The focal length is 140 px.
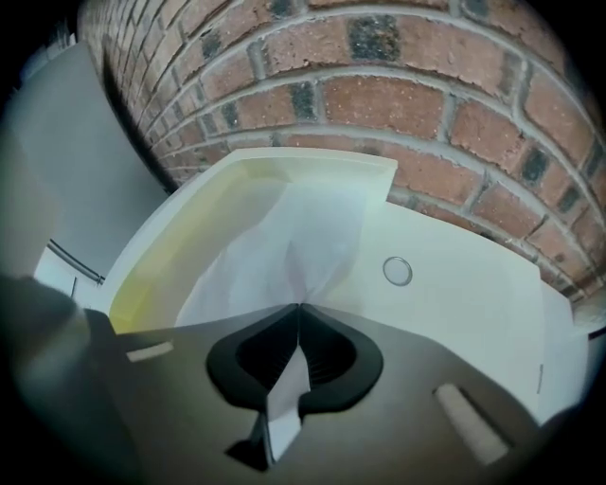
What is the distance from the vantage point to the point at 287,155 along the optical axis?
165 millimetres

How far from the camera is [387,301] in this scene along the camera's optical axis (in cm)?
10.3

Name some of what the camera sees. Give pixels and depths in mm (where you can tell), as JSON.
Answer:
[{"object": "cream machine", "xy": [464, 304]}, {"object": "round button", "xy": [398, 272], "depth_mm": 114}]

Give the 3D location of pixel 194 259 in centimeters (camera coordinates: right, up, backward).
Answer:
(-12.9, -2.5, -14.7)

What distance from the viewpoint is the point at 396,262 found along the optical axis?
12.0 centimetres

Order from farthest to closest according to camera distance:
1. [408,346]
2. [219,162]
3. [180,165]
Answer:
[180,165]
[219,162]
[408,346]

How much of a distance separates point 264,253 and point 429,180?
19.3cm

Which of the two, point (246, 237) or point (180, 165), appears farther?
point (180, 165)

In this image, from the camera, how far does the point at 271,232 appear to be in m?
0.155

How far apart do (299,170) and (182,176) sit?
558 millimetres

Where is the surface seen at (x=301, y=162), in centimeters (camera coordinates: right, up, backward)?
(-0.1, 9.3, -16.3)

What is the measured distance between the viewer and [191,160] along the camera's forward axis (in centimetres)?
31.3

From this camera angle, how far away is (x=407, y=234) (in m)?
0.134

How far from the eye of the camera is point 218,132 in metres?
0.198

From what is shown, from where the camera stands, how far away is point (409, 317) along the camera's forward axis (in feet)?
0.298

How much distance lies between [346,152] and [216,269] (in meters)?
0.193

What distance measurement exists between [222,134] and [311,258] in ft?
0.849

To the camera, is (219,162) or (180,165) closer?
(219,162)
